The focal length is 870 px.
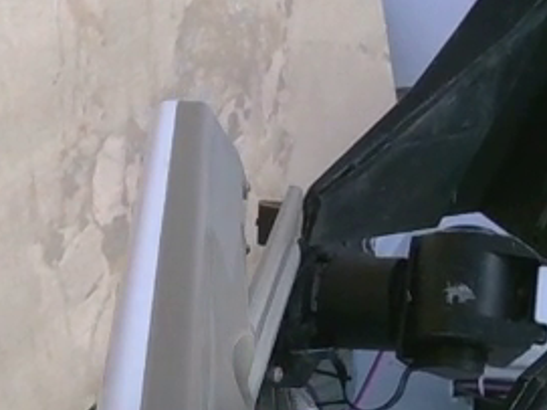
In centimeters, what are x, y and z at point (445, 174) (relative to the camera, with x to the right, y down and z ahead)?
(4.5, -0.8, 22.9)

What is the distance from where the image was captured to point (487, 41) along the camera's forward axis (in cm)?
21.9

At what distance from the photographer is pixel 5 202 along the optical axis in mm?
353

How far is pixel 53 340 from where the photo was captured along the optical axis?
37.8 cm

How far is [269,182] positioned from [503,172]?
1.049 ft

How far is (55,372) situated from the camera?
14.85 inches

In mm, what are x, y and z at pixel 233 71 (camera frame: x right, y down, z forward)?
(-24, -78, 519)

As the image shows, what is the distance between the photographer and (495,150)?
240mm

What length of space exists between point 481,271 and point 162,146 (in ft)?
1.218

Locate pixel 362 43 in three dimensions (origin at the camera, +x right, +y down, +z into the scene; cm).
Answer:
(7.0, -12.7, 70.1)

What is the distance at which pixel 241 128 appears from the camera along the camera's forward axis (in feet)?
1.735

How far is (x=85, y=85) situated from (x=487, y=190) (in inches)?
8.50

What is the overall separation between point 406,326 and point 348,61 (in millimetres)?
241

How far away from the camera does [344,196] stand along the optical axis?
204 millimetres

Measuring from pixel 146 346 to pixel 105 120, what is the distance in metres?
0.304

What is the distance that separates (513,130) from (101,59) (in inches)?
8.99

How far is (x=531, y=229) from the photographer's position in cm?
24.5

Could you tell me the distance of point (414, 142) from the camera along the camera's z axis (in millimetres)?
213
